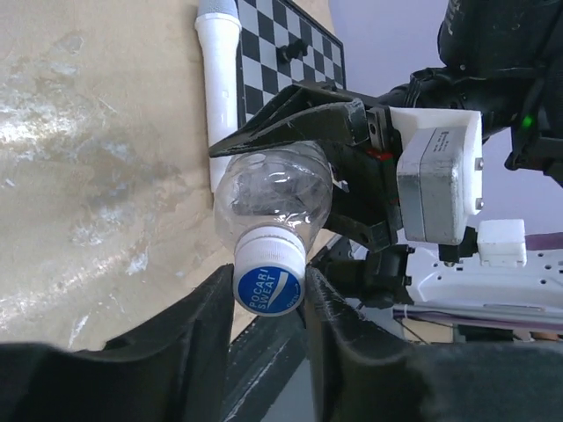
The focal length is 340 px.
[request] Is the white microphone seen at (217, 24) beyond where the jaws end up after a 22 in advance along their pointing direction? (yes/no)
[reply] No.
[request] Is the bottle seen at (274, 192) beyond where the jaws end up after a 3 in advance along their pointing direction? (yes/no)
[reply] No.
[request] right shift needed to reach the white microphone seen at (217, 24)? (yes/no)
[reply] No.
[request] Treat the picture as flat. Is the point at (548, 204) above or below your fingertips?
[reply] Above.
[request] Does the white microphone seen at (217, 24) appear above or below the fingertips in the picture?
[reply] Above.
